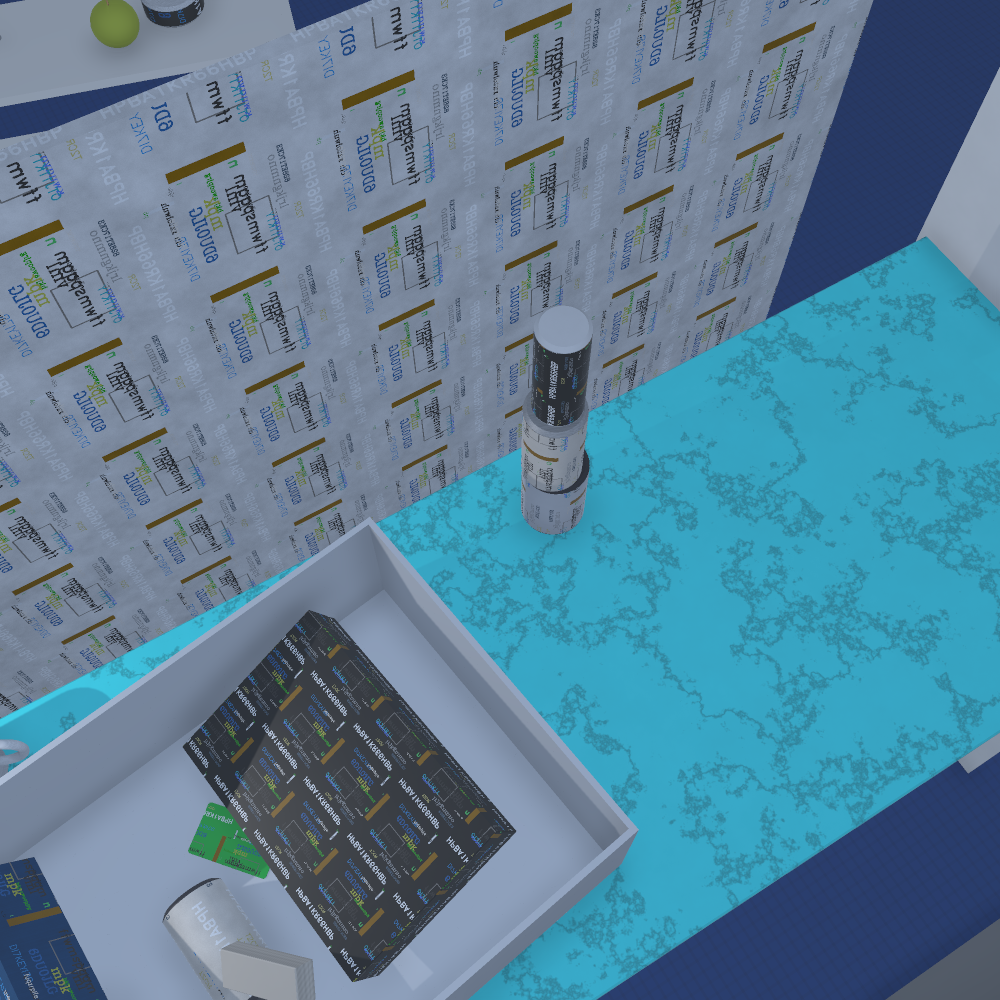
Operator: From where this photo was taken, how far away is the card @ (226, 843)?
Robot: Depth: 118.0 centimeters.
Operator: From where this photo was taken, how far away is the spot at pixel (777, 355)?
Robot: Depth: 145.5 centimeters.
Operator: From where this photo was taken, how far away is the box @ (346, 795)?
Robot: Depth: 109.9 centimeters.
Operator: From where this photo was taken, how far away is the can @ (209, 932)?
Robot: Depth: 107.9 centimeters.
